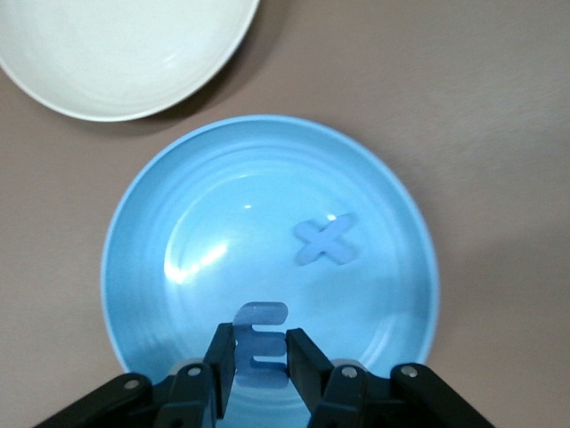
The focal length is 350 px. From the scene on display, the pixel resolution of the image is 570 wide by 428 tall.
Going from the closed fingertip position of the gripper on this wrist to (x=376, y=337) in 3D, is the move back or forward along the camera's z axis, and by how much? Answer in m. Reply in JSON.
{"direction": "forward", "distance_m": 0.043}

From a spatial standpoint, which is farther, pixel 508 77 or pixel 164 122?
pixel 164 122

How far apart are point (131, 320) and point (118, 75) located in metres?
0.17

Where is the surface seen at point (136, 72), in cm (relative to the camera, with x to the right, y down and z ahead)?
(-10.3, -9.8, 23.5)

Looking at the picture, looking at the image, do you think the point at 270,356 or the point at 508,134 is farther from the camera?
the point at 508,134

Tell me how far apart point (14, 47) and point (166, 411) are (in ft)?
0.88

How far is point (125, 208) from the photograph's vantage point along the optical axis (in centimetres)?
21.4

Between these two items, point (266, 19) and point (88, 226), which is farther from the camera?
point (88, 226)

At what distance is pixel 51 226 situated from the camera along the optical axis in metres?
0.25

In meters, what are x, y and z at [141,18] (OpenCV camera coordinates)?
(-0.100, -0.136, 0.235)

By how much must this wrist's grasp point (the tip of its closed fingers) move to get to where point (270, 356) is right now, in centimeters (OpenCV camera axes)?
(0.4, -0.2, -2.3)

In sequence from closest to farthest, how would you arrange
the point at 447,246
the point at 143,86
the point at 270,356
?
the point at 270,356, the point at 447,246, the point at 143,86

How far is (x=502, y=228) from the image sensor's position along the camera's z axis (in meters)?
0.20

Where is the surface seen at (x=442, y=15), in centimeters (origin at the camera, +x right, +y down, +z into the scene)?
(9.4, -12.1, 20.7)

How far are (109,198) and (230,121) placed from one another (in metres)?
0.11

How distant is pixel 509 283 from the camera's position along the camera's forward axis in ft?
0.67

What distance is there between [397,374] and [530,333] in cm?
14.7

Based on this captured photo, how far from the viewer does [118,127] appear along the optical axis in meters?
0.24

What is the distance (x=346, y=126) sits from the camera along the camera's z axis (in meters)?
0.22

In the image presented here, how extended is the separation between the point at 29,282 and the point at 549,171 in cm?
35.7

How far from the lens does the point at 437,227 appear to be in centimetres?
20.8

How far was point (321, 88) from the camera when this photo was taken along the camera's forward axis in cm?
21.8

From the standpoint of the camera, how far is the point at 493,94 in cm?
20.3

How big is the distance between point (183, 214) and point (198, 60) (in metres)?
0.10

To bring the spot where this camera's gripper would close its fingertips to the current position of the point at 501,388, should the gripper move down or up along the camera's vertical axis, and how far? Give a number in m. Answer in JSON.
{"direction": "down", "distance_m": 0.044}

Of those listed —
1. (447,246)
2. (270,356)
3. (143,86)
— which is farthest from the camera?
(143,86)

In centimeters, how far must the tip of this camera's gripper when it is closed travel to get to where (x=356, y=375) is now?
6.4
